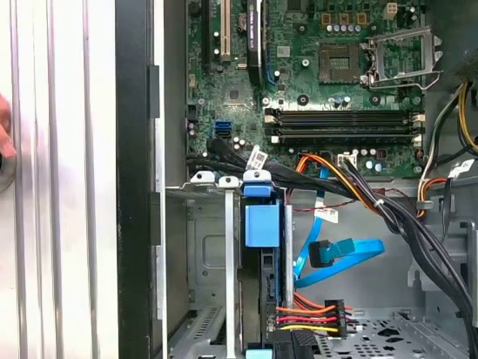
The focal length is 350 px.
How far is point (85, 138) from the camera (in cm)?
37.7
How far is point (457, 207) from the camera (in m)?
0.295
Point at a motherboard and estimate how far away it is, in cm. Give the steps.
Location: (282, 80)
Edge pixels: (188, 88), (421, 88)
Size in the image = 421 - 188 = 233 px
Actual size ≈ 24.1 cm
Distance from the camera = focal length * actual size / size in the image = 350 * 24.1 / 233 = 36.2 cm
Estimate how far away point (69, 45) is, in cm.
37.7
